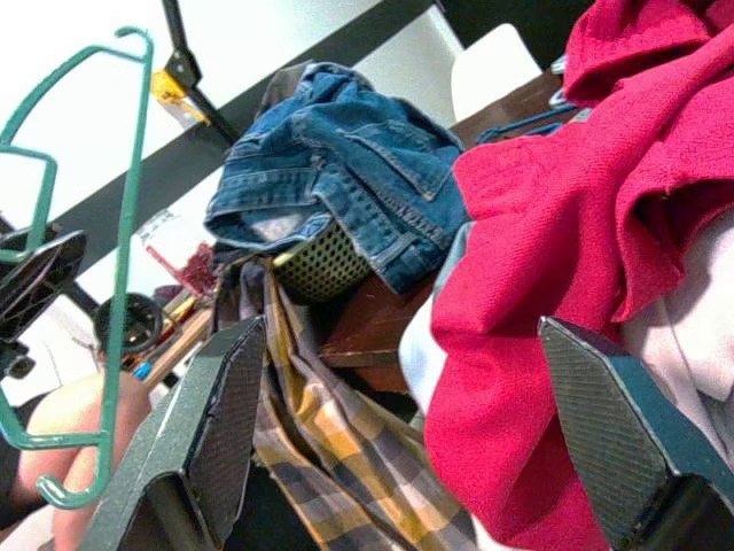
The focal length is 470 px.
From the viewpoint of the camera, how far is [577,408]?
9.4cm

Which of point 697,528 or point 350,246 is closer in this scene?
point 697,528

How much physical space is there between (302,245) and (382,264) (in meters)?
0.104

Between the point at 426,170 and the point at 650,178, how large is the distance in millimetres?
351

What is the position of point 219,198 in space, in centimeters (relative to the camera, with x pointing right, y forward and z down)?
(-17.0, 53.8, -8.4)

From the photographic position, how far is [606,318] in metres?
0.139

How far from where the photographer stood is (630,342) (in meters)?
0.143

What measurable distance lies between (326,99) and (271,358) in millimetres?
297

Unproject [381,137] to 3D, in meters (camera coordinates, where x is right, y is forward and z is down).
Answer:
(0.015, 0.501, -0.143)

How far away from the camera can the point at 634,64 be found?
0.817 feet

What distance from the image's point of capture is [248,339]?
9.5 cm

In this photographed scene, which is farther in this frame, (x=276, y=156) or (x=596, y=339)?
(x=276, y=156)

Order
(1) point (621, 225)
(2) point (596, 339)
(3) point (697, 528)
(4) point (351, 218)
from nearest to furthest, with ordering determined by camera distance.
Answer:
(3) point (697, 528), (2) point (596, 339), (1) point (621, 225), (4) point (351, 218)

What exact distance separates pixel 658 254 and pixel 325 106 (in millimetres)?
415

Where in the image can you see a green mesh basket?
(321, 261)

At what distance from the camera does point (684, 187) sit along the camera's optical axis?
0.424 ft

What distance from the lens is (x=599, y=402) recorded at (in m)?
0.085

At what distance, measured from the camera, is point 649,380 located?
8.0 centimetres
